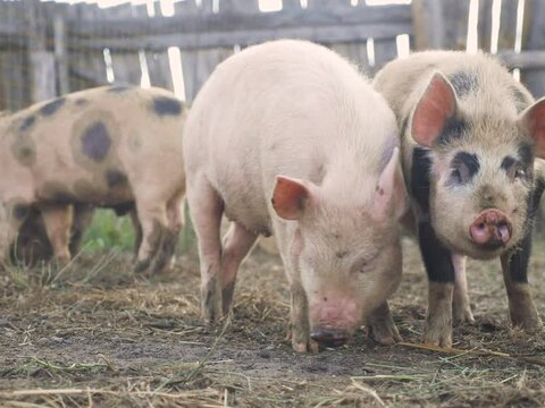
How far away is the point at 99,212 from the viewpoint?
31.4 ft

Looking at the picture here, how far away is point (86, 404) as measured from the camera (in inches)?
116

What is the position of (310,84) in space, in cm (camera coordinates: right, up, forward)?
(16, 52, 417)

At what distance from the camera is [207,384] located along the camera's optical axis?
3223 millimetres

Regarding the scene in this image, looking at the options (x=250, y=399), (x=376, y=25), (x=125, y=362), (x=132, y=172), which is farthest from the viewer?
(x=376, y=25)

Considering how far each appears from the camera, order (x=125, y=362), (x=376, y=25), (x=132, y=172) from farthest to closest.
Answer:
(x=376, y=25), (x=132, y=172), (x=125, y=362)

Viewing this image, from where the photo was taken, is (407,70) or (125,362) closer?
(125,362)

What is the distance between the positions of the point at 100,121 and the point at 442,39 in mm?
3388

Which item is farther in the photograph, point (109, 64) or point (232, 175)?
point (109, 64)

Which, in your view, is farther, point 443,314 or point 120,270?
point 120,270

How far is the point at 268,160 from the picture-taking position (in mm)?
4110

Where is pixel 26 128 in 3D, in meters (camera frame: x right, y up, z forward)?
(-1.84, 0.57, 7.25)

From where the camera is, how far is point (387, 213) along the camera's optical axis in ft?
12.1

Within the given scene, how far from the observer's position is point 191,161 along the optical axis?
500 centimetres

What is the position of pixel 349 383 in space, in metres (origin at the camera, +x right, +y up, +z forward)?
(0.26, -0.62, 3.32)

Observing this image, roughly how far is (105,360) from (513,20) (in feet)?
21.1

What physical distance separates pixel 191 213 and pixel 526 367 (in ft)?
6.96

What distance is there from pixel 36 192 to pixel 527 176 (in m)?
4.36

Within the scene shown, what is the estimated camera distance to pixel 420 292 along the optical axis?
20.1 feet

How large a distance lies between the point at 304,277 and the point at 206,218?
1329 millimetres

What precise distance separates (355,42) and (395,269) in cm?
545

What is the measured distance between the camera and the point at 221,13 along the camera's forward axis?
9.29 metres

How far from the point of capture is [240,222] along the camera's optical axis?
4842mm
